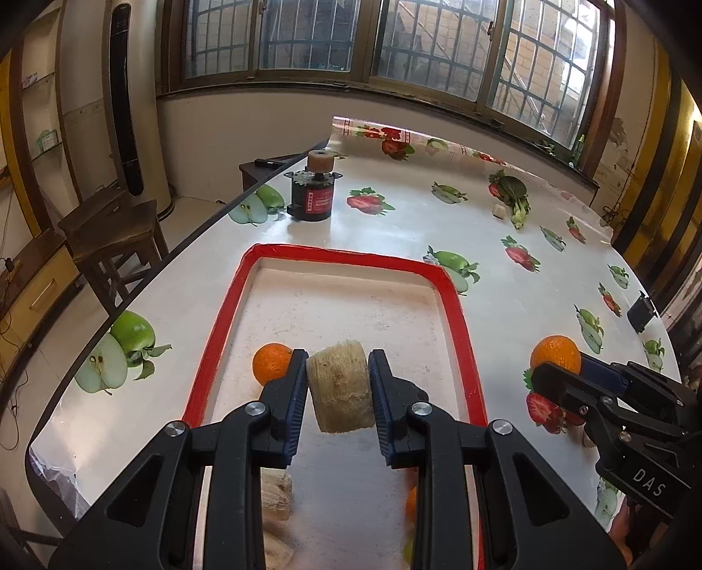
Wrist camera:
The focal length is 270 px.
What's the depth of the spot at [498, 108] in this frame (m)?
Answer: 1.014 m
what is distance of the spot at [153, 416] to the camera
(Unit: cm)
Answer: 15.5 cm
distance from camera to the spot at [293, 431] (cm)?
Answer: 7.6 cm
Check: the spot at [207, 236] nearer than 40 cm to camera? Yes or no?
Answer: yes
